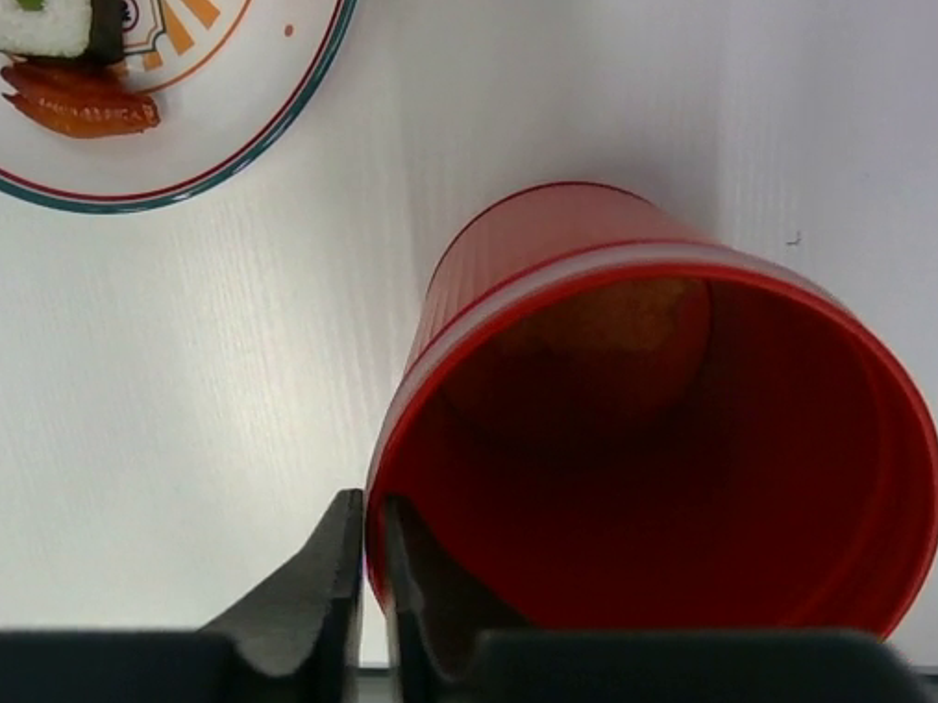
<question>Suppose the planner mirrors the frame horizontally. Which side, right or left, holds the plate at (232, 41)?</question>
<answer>Right</answer>
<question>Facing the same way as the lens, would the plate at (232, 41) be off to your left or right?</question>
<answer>Left</answer>
